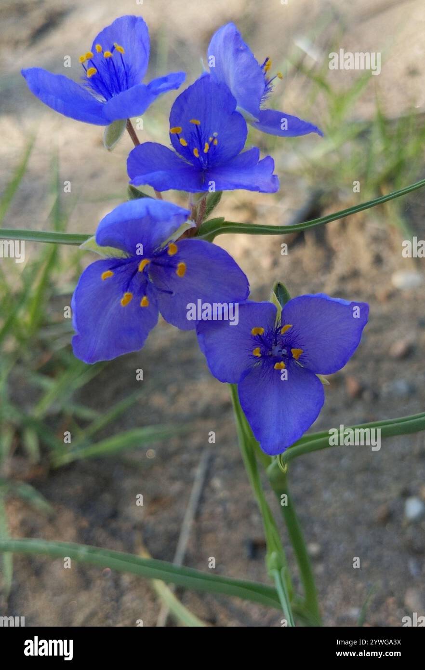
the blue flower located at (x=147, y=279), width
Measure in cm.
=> 3.3 cm.
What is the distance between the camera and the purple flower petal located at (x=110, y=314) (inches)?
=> 7.3 in.
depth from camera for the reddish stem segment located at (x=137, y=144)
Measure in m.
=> 0.189 m.
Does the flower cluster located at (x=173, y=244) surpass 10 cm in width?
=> Nope.
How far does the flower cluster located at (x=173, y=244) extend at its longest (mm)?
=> 94 mm.
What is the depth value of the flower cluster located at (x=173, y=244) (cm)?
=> 17.9 cm.
